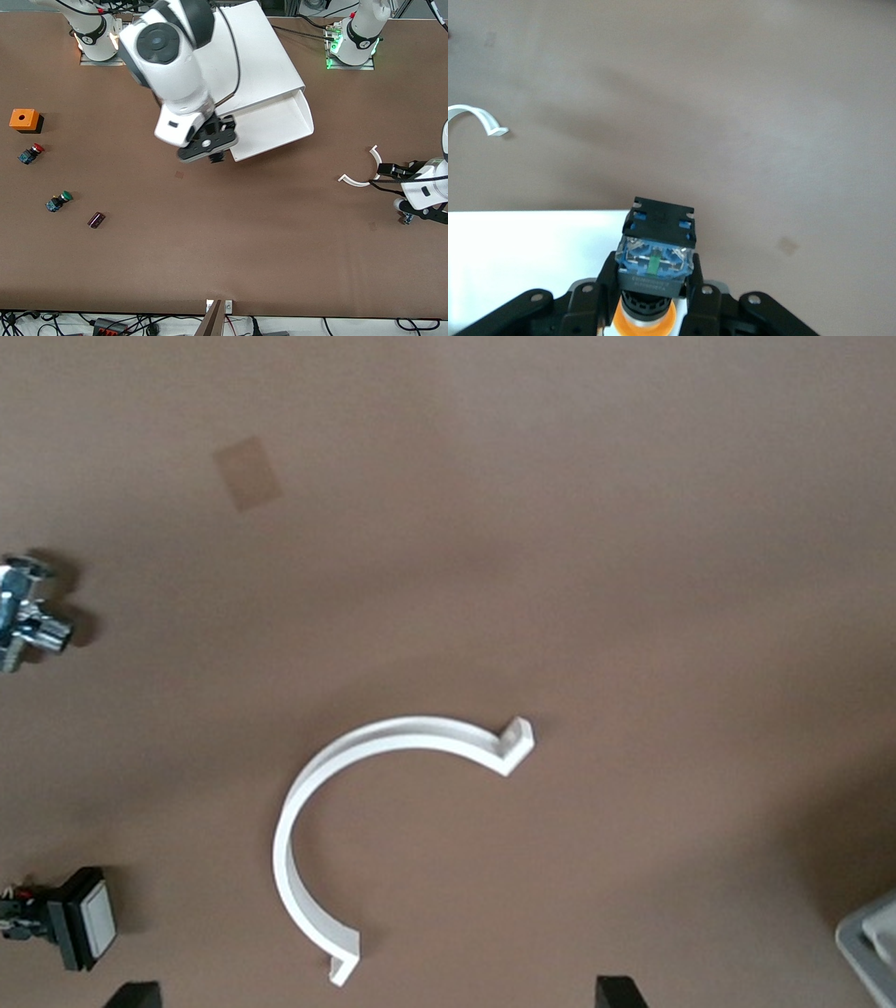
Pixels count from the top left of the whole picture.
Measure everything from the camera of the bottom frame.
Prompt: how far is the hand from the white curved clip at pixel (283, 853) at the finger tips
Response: 25.5 cm

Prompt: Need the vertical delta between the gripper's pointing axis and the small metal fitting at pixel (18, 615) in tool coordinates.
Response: Up: 9.4 cm

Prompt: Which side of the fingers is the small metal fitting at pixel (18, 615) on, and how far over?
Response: Left: 18.8 cm

